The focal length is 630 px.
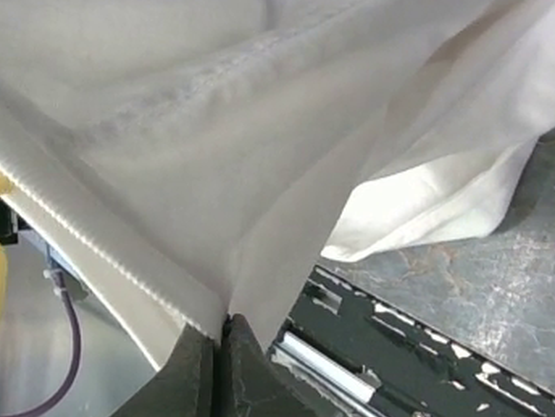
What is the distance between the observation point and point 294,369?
0.389 metres

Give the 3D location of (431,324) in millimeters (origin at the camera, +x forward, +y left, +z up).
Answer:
(330, -80, -60)

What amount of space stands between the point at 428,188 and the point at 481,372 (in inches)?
3.77

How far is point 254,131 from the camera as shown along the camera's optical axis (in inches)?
7.09

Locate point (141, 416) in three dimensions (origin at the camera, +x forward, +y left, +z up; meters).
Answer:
(0.085, 0.019, -0.029)

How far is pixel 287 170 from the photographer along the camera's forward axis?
0.188 meters

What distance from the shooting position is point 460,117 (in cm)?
27.5

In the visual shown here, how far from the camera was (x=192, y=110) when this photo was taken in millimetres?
169

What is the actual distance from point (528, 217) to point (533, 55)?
0.074m

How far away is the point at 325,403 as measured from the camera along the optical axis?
0.376 meters

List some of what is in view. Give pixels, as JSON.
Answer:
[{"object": "t-shirt", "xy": [244, 37]}]

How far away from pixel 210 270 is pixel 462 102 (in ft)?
0.525

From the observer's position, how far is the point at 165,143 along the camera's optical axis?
0.163 meters

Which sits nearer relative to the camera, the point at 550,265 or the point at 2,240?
the point at 550,265

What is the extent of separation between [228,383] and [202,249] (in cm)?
6.3

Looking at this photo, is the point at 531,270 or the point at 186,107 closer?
the point at 186,107

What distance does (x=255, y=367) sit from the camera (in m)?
0.106

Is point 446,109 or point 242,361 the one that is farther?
point 446,109
